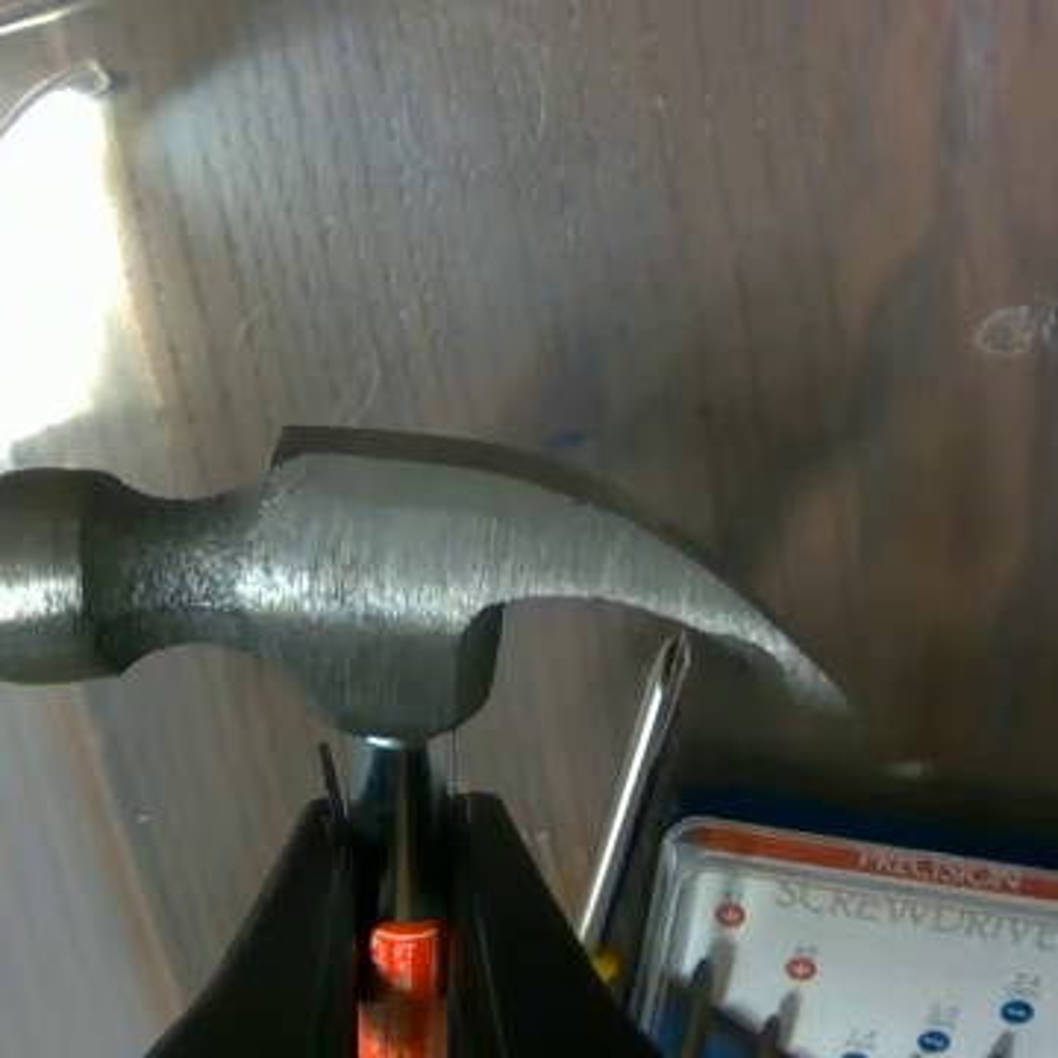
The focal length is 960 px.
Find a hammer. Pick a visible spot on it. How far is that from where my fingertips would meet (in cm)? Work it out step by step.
Where the fingertips would meet: at (389, 875), depth ~ 9.5 cm
Hammer: at (345, 568), depth ~ 8.2 cm
Forward = object depth - fingertip depth = 8.2 - 9.5 = -1.3 cm
Right of the fingertips ~ -0.4 cm
Down from the fingertips ~ -3.1 cm
Distance = sqrt(forward**2 + right**2 + down**2) = sqrt((-1.3)**2 + (-0.4)**2 + (-3.1)**2) = 3.4 cm
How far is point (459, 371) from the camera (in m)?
0.129
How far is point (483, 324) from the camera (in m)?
0.127
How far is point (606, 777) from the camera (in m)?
0.141
